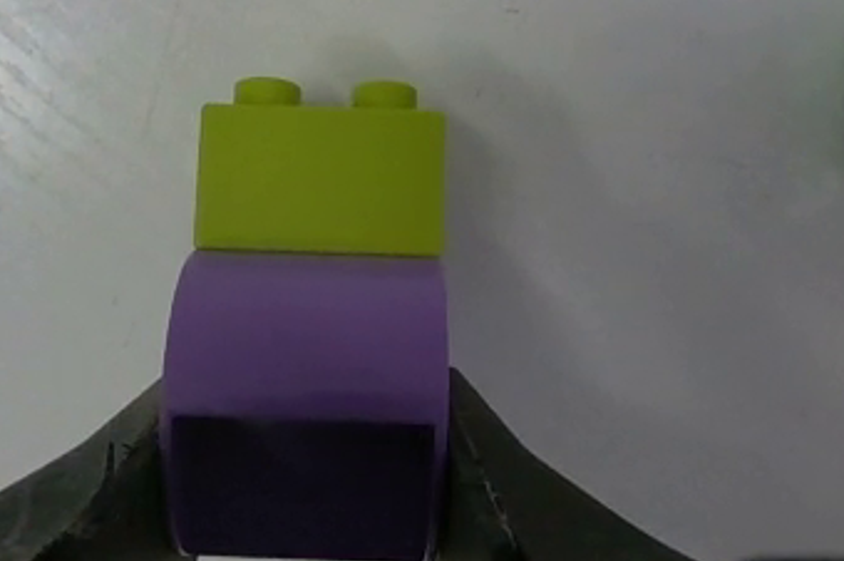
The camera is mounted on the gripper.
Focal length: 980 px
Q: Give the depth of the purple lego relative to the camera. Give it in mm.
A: 108
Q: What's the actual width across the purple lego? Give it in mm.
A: 31
